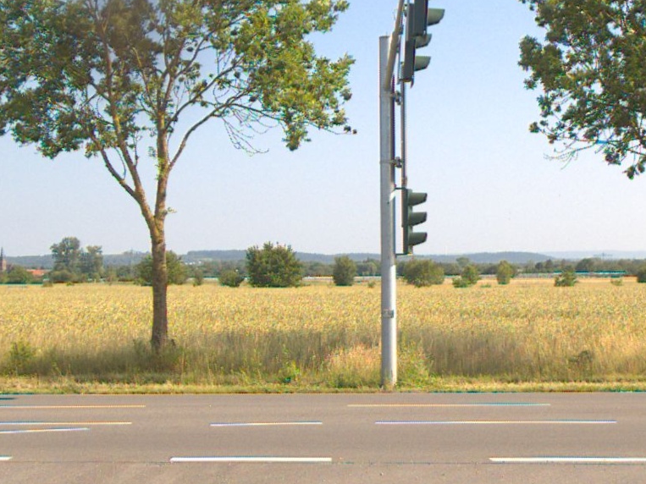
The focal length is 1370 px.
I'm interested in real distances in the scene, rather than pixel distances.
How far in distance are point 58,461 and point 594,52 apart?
2762 centimetres

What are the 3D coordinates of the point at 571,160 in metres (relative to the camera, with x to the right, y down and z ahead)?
(6.19, -1.94, 33.92)

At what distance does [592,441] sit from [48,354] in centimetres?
2111

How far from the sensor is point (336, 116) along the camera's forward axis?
35036mm

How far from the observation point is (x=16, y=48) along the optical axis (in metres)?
35.4

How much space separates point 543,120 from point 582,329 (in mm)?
6464

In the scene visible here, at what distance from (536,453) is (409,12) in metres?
7.75

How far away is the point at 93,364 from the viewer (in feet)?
109

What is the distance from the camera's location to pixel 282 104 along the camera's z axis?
3335cm

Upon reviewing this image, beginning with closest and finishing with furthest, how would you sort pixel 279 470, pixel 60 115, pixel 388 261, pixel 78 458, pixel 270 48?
1. pixel 279 470
2. pixel 78 458
3. pixel 388 261
4. pixel 270 48
5. pixel 60 115

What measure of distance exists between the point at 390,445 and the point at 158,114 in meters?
20.6

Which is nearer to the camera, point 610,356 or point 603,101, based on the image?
point 610,356

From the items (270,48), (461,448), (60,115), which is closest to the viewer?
(461,448)

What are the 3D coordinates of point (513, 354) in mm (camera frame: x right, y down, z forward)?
(5005, 2831, 35627)

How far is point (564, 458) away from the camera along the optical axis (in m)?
12.7

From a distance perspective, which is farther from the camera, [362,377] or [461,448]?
[362,377]

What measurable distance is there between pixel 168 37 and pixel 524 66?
9.09 m

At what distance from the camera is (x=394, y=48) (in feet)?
72.9

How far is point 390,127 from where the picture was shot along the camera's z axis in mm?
25051

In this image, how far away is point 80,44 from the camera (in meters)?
35.2

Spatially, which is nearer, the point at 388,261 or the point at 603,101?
the point at 388,261

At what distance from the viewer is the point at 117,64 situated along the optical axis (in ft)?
119

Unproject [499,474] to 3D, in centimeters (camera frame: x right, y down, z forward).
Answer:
(151, 189, 1157)
